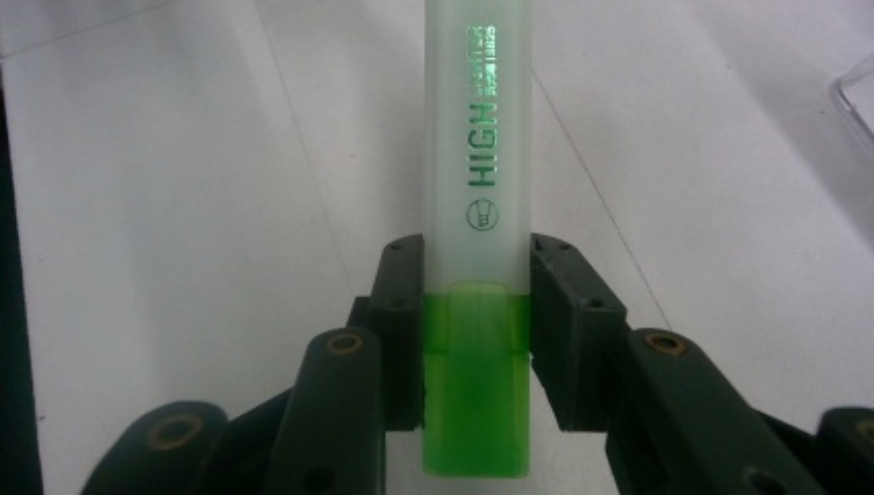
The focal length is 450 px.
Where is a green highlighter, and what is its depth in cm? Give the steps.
Position in the image: (477, 31)
Edge pixels: (424, 237), (528, 238)
Size in the image = √((528 - 424)² + (238 - 237)²) = 104 px
Physical size ≈ 2.0 cm
Distance from the camera = focal length · physical size / size in the image = 450 · 2.0 / 104 = 8.7 cm
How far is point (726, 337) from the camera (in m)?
0.141
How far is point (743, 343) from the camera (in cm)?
14.0
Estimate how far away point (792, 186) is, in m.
0.154
